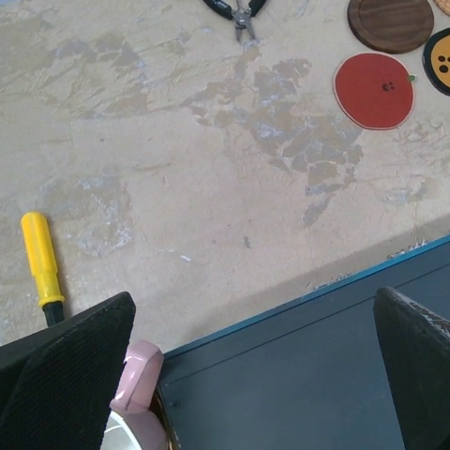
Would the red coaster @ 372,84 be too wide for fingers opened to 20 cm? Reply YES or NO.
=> NO.
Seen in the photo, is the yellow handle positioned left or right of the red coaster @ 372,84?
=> Left.
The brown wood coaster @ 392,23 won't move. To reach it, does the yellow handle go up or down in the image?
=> Up.
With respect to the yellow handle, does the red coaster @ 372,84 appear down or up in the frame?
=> Up.
